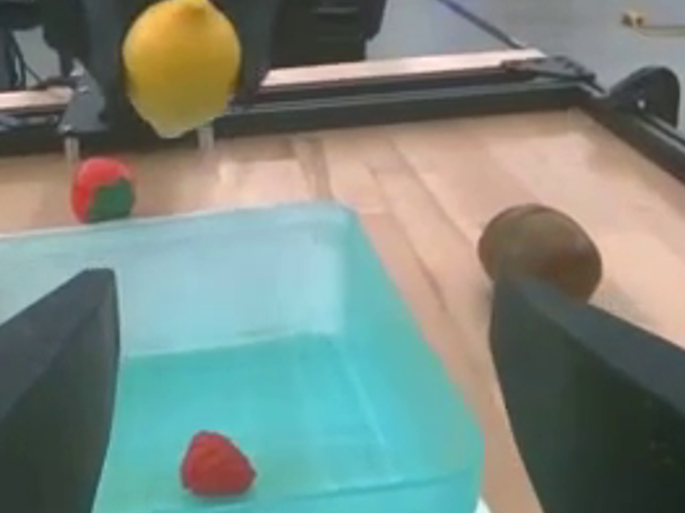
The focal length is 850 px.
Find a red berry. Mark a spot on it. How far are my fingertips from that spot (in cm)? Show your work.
Where the fingertips would meet: at (311, 333), depth: about 10.9 cm
Red berry: at (220, 475), depth: about 30.9 cm
Forward = object depth - fingertip depth = 30.9 - 10.9 = 20.0 cm
Right of the fingertips: about -1.4 cm
Down from the fingertips: about 8.6 cm
Straight-line distance = sqrt(forward^2 + right^2 + down^2) = sqrt(20.0^2 + (-1.4)^2 + 8.6^2) = 21.8 cm
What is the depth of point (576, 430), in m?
0.087
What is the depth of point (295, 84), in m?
0.754
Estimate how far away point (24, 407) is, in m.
0.071
